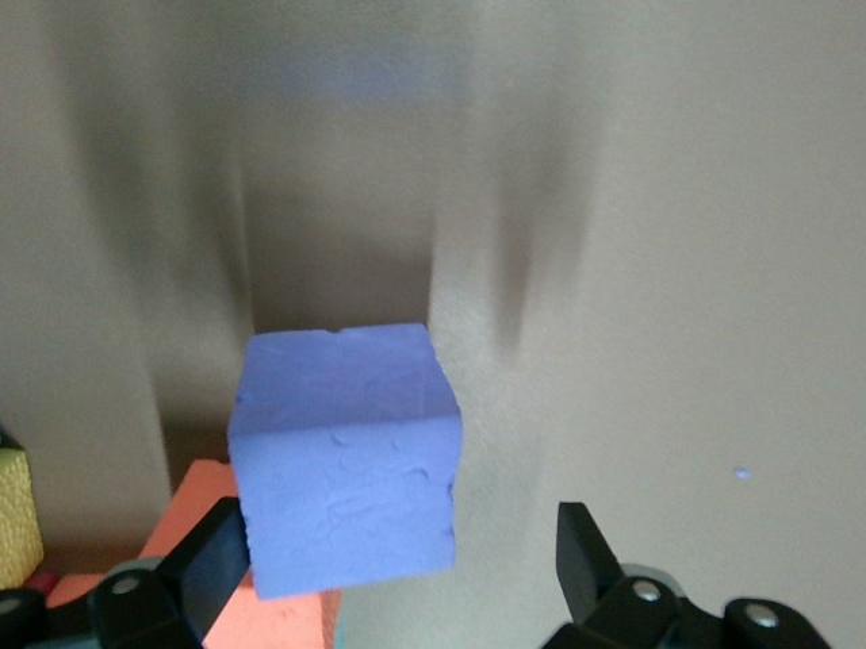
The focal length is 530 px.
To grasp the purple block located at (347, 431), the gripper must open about 0.055 m.
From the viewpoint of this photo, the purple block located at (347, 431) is 0.127 m away.
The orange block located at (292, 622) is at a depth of 0.168 m.
